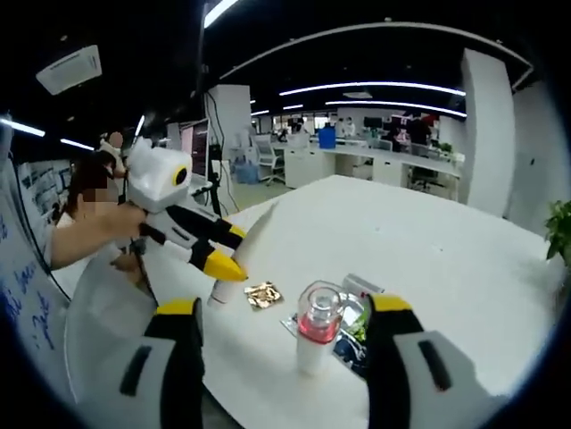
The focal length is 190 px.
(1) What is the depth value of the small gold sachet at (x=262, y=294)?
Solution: It's about 0.343 m away.
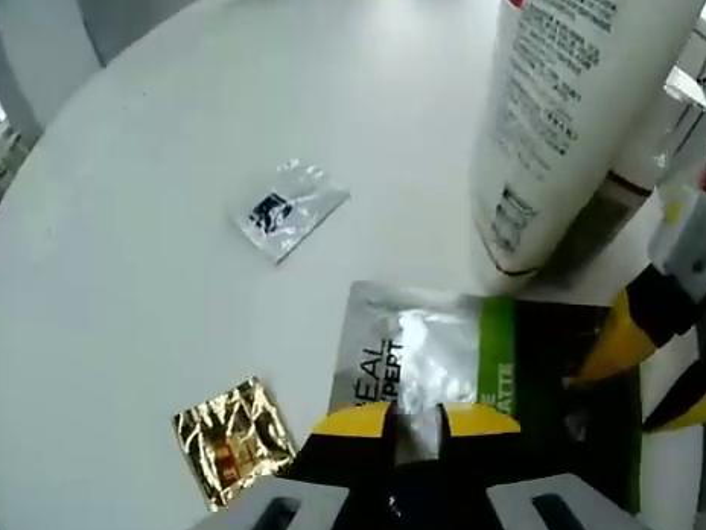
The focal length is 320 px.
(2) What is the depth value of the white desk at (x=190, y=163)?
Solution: It's about 0.236 m away.
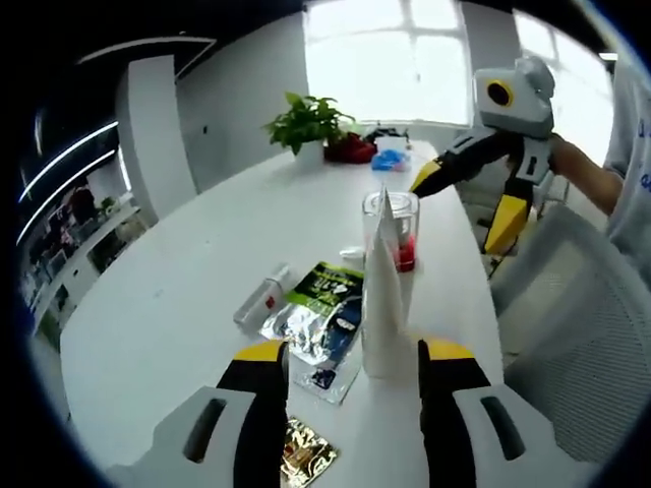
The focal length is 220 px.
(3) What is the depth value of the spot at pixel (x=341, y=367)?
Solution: It's about 0.206 m away.
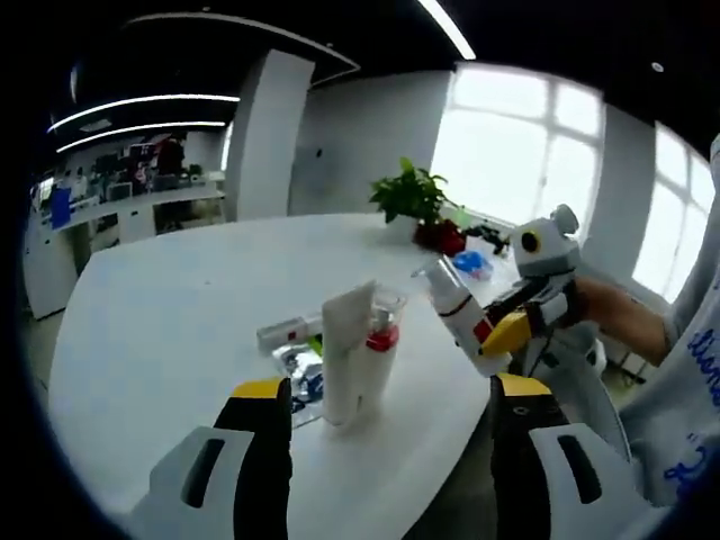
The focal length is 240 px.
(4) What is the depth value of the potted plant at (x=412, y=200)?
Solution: It's about 0.947 m away.
